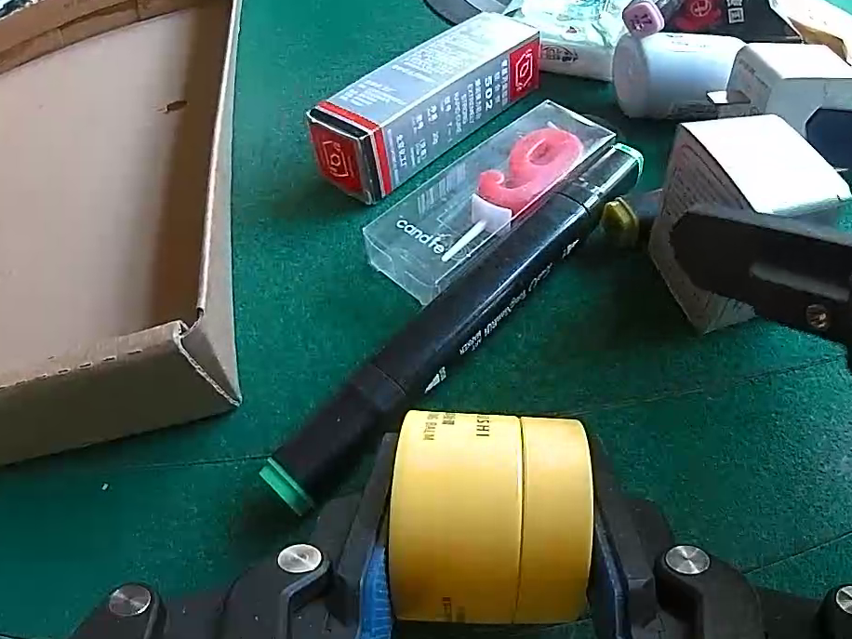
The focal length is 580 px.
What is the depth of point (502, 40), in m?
0.197
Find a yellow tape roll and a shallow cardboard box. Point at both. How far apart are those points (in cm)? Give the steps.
Yellow tape roll: pixel (492, 498), depth: about 8.8 cm
Shallow cardboard box: pixel (27, 279), depth: about 16.2 cm
Offset in the image plane: about 17.7 cm
Depth offset = 16.2 - 8.8 = 7.4 cm
Total distance = sqrt(offset in the image plane^2 + depth offset^2) = sqrt(17.7^2 + 7.4^2) = 19.2 cm
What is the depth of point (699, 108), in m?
0.195
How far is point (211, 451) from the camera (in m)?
0.133
